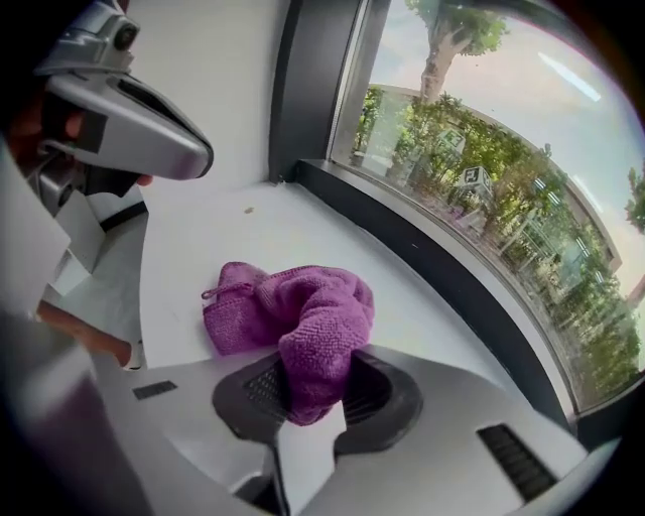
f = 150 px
Depth of the point at [413, 312] from the viewer? Round it.
0.15 m
Depth to the point at [295, 240], please. Round it.
0.19 m
0.12 m — is the point at [345, 211] closer than that to the camera?
no
